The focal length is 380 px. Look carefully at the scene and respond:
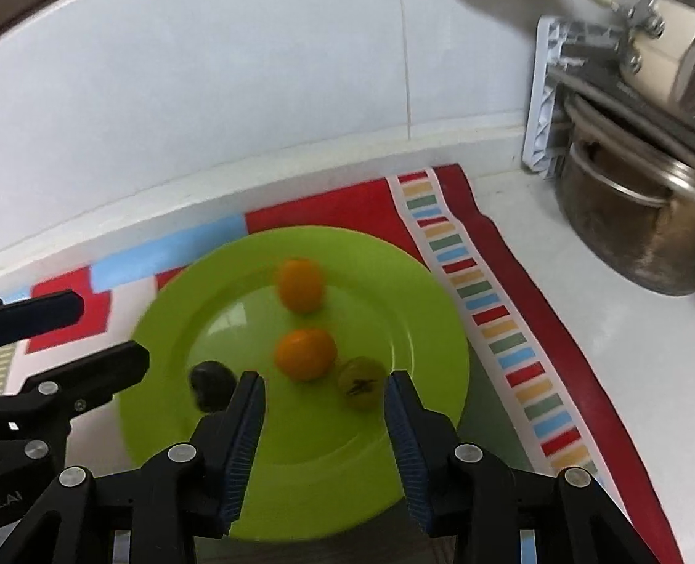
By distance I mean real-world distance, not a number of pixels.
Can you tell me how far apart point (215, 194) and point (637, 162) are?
1.072ft

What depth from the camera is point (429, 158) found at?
1.080 feet

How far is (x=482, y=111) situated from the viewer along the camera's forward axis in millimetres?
325

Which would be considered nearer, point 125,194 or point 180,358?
point 180,358

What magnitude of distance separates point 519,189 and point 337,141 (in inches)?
7.24

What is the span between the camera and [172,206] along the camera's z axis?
0.299 m

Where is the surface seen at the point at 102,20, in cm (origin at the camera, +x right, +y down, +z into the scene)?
(-17.2, -18.9, 18.1)

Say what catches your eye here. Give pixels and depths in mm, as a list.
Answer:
- dark fruit (211,383): 200 mm
- lime green plate (381,471): 172 mm
- yellow-green fruit (361,381): 193 mm
- steel pot (644,237): 220 mm

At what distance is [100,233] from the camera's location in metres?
0.291

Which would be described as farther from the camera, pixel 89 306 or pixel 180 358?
pixel 89 306

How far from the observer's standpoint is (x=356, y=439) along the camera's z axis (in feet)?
0.635

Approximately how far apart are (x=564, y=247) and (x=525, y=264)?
0.048 m

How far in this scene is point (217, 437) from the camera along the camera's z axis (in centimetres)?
8.4

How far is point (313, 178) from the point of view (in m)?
0.315

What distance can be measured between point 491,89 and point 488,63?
2.8 cm

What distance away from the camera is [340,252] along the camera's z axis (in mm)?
278

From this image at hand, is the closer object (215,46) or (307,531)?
(307,531)

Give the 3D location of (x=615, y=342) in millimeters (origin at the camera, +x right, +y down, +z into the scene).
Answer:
(193, 43, 220)
